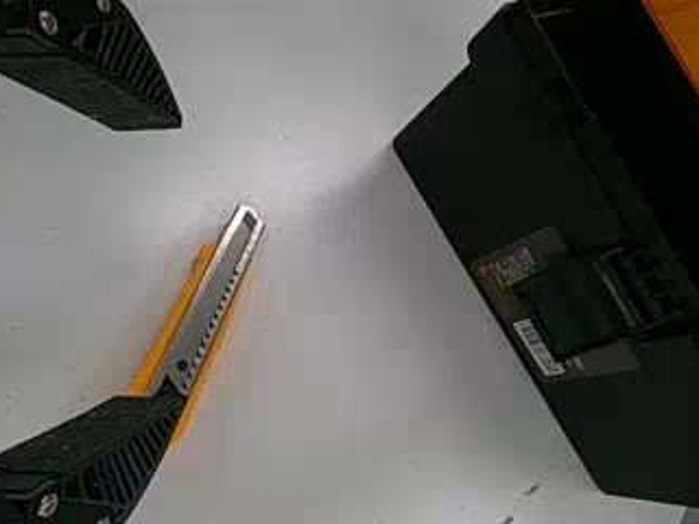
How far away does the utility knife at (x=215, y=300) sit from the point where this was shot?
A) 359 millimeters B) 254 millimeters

B

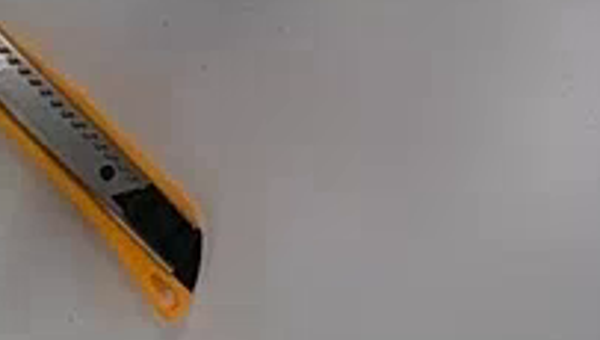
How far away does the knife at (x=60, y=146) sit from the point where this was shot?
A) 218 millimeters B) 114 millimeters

A

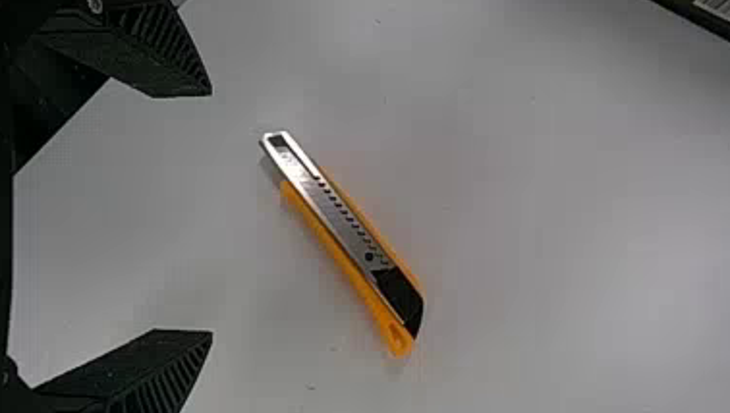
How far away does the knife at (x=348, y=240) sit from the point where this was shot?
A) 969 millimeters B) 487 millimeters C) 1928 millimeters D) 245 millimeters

D

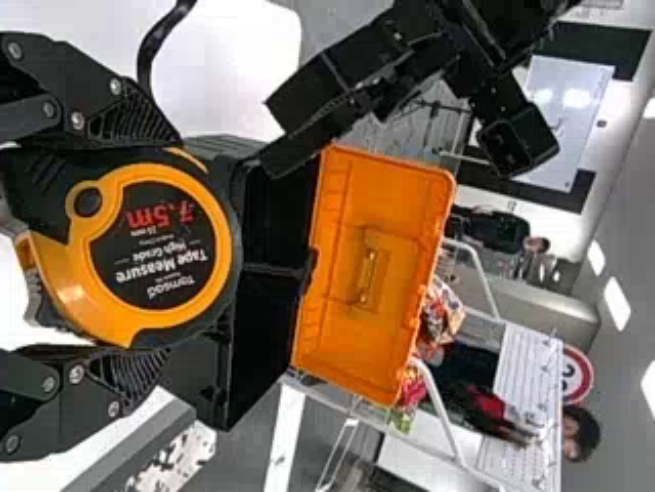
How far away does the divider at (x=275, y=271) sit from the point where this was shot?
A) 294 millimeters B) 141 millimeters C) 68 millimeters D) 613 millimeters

D

